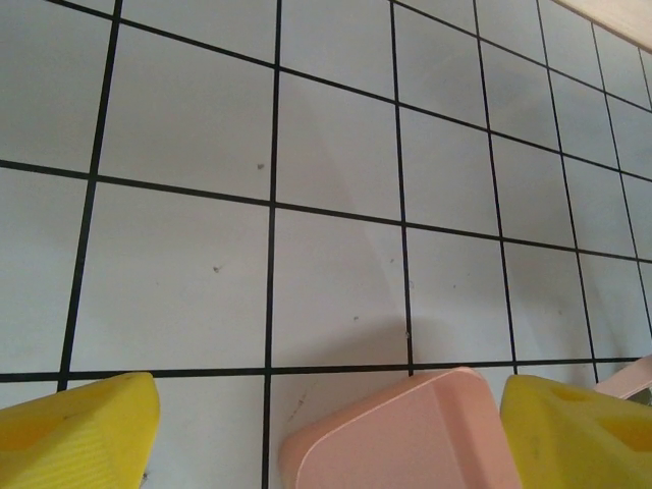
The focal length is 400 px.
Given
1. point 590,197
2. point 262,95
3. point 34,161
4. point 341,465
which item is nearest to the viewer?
point 34,161

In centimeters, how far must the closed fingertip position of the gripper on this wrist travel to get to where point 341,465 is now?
16.9

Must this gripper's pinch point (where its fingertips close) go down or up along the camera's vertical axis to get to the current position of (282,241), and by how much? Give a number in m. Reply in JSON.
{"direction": "up", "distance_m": 0.037}

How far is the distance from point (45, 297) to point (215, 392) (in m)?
0.095

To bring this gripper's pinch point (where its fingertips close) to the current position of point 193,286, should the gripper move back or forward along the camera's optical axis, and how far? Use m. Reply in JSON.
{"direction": "forward", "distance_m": 0.128}

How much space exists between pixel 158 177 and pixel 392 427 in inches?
8.14

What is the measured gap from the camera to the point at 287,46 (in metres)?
0.285

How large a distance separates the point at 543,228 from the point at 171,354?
32.6 centimetres

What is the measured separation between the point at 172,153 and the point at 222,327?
0.104 metres

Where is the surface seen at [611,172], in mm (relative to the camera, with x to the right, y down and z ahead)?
(314, -81, 436)

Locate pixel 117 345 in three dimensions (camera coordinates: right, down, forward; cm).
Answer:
(-10.3, 4.9, 20.0)

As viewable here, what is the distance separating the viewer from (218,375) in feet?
0.712

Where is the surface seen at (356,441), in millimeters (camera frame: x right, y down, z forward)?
(19, 117, 241)

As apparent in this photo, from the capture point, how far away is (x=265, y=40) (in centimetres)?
27.8

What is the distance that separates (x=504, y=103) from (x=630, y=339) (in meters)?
0.257

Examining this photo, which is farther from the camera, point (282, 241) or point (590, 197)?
point (590, 197)

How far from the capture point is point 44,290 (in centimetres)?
19.1

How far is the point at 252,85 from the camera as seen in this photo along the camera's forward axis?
265 millimetres

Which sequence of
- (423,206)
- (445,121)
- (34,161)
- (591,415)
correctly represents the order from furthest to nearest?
(445,121) → (423,206) → (34,161) → (591,415)

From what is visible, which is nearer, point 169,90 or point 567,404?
point 567,404

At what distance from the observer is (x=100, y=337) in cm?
19.7

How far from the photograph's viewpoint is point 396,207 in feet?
0.969

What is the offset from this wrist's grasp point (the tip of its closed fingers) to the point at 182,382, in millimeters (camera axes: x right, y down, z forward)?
(-75, 36, 115)

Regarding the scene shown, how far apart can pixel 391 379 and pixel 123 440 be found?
207mm

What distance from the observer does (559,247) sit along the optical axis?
368mm

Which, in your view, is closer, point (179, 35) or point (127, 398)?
point (127, 398)

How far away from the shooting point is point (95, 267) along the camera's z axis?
203 millimetres
